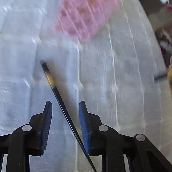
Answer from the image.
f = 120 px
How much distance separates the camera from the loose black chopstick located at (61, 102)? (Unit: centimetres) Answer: 17.5 centimetres
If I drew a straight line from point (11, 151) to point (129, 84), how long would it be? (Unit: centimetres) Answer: 23.0 centimetres
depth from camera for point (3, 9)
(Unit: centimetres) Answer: 16.0 centimetres
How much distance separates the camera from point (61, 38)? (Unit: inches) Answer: 7.8 inches
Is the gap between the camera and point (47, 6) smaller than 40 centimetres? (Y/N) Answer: Y
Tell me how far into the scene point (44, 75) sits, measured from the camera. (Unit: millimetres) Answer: 174 millimetres
